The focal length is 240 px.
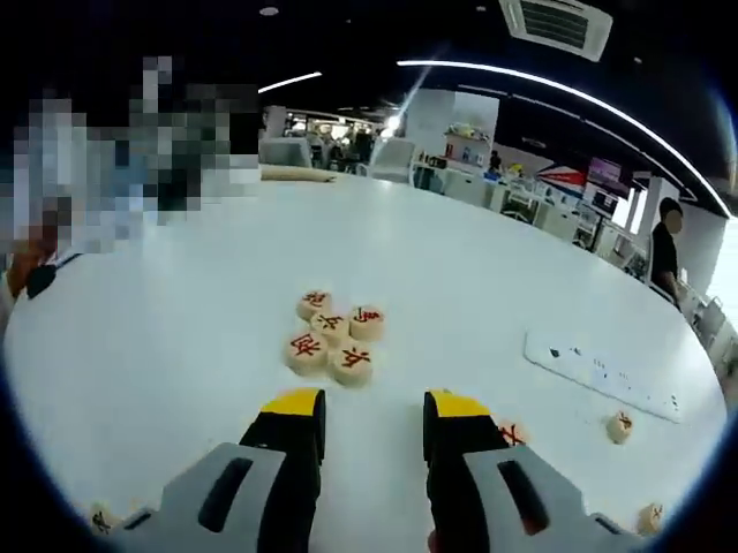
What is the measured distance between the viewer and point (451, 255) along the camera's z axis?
12.46 inches

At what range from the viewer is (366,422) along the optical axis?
0.114 m

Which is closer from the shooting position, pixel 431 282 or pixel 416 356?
pixel 416 356

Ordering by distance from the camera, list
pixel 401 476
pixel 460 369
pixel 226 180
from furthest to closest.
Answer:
pixel 226 180 > pixel 460 369 > pixel 401 476

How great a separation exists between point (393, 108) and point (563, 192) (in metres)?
3.799

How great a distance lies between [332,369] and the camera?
0.137m

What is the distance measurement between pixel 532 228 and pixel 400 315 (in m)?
0.580

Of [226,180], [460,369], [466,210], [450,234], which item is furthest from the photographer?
[466,210]

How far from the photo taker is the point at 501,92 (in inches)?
125.92

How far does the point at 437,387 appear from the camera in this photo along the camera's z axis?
0.137m

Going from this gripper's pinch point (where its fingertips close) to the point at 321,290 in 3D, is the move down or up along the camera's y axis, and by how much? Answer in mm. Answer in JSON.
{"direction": "up", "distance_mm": 46}

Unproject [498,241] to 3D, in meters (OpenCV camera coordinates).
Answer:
(0.231, -0.070, 0.403)

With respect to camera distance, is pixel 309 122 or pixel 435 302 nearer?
pixel 435 302

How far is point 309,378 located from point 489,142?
382.3 cm

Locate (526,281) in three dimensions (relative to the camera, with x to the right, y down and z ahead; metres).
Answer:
(0.204, 0.003, 0.278)

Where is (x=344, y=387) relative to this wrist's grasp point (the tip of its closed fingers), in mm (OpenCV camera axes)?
(-28, 8, 5)

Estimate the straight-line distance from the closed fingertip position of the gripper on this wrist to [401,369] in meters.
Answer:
0.022

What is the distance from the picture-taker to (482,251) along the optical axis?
1.127 ft

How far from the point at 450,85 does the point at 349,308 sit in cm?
526.6

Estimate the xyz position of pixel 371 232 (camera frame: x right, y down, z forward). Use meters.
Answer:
(-0.002, -0.069, 0.353)

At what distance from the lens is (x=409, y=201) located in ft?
1.901

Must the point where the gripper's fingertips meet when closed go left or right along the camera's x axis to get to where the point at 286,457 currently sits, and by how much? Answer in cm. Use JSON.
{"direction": "left", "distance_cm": 3.7}

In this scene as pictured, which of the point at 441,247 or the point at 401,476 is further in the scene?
the point at 441,247

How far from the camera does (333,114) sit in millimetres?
4024

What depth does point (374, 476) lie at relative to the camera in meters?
0.087

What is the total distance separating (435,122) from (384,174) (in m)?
2.724

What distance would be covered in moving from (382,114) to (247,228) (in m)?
4.932
